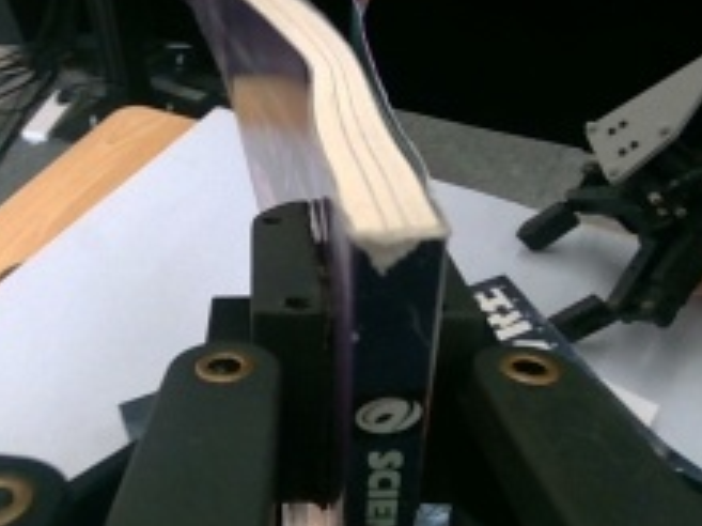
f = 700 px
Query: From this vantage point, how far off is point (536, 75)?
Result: 1319 millimetres.
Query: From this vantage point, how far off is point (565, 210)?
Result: 503 millimetres.
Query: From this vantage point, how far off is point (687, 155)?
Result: 413 millimetres.
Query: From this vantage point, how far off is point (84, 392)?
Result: 419 millimetres.
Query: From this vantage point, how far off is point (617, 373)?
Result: 447 millimetres.
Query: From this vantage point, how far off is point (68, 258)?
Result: 505 millimetres.
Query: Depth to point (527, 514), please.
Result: 63 millimetres.
